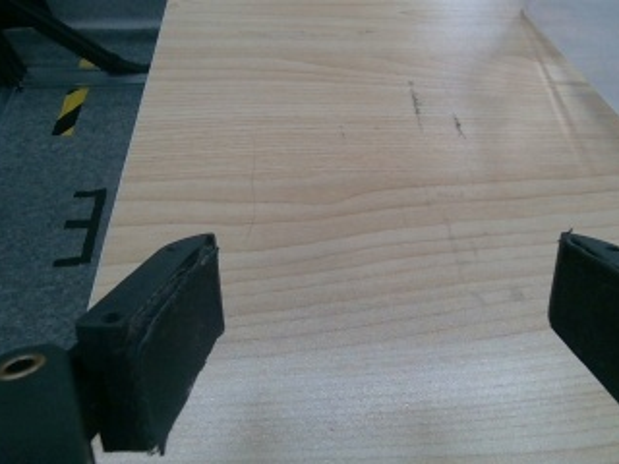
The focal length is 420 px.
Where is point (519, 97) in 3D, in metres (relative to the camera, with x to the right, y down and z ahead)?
(0.126, -0.081, 0.242)

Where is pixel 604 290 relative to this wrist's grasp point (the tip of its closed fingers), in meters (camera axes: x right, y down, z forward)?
(0.040, 0.004, -0.034)

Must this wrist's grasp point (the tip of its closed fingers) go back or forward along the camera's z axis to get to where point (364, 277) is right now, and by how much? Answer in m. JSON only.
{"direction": "forward", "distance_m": 0.062}

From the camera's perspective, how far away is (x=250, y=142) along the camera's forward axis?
0.22 meters

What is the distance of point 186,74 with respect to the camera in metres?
0.25

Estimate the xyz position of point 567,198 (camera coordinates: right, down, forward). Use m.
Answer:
(0.128, -0.017, 0.197)

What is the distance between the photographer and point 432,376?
0.15 meters

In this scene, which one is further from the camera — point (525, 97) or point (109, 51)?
point (109, 51)

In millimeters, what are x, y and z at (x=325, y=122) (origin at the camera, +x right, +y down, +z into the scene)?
(9, -60, 229)

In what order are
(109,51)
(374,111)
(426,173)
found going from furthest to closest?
(109,51) → (374,111) → (426,173)

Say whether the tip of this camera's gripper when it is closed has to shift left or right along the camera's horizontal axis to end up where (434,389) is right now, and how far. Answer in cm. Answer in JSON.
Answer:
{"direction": "right", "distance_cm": 2.6}

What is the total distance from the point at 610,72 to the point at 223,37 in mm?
247

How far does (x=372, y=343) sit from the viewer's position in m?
0.16

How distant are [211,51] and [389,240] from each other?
0.17m

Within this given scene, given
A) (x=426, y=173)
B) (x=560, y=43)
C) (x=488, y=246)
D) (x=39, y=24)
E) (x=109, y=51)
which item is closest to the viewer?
(x=488, y=246)

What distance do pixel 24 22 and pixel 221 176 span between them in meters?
1.31

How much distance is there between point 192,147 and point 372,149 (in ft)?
0.30

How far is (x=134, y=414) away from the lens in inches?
2.71

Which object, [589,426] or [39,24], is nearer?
[589,426]

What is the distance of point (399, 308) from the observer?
166mm

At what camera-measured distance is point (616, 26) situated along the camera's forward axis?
27.4 cm

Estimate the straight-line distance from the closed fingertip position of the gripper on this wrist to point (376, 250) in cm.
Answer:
7.0

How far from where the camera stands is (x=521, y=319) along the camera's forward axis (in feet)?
0.53

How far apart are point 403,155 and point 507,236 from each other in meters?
0.07

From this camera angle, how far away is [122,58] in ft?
4.20

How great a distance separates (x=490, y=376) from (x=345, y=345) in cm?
5.5

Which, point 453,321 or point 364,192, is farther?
point 364,192
